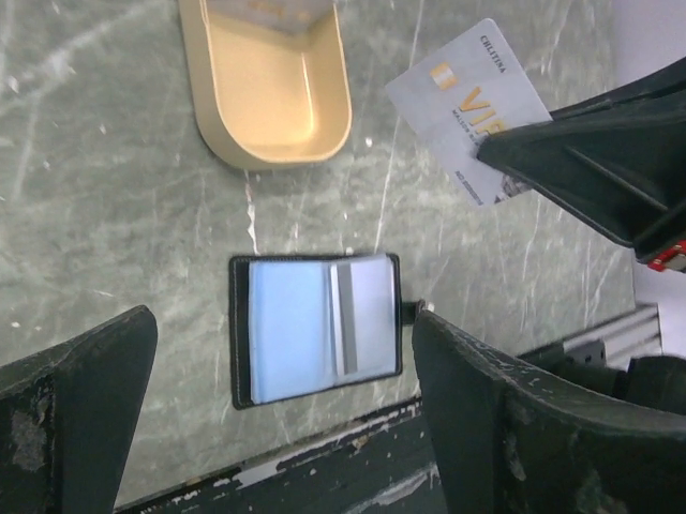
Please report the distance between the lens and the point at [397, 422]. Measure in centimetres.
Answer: Depth: 40.2 centimeters.
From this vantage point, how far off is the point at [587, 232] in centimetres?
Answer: Roughly 61.7 centimeters.
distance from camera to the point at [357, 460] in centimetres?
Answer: Roughly 37.4 centimeters.
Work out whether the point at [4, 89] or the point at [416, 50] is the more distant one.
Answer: The point at [416, 50] is further away.
